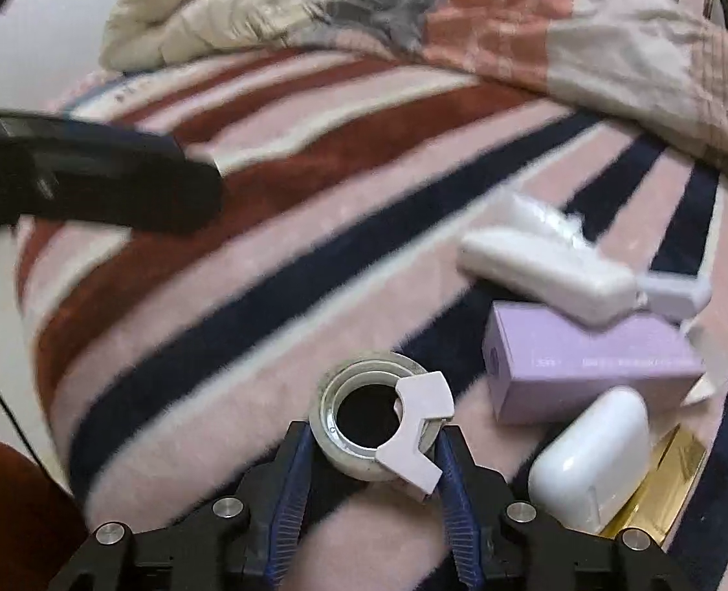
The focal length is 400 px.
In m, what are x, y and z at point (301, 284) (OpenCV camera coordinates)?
(-0.029, -0.005, 0.183)

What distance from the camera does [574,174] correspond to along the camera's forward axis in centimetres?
25.1

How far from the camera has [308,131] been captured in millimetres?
296

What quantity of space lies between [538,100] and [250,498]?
432 millimetres

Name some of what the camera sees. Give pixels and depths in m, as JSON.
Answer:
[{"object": "purple box", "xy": [584, 366], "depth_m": 0.119}, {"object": "tape roll", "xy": [364, 414], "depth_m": 0.124}]

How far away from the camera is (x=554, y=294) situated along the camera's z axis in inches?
5.50

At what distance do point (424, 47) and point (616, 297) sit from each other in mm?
424

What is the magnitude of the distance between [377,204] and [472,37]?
1.050 ft

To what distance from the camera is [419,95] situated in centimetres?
34.8

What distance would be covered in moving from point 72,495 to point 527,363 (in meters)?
0.187

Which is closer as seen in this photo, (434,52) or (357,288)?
(357,288)

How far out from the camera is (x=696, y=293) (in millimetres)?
128

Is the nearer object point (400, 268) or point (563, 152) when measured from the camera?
point (400, 268)

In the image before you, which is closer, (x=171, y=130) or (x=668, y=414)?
(x=668, y=414)

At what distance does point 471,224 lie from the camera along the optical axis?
21.1cm

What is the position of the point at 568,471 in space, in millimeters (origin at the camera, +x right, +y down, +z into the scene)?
(58, 48, 94)

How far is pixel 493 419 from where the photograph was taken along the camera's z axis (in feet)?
0.446

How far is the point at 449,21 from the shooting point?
0.391 metres
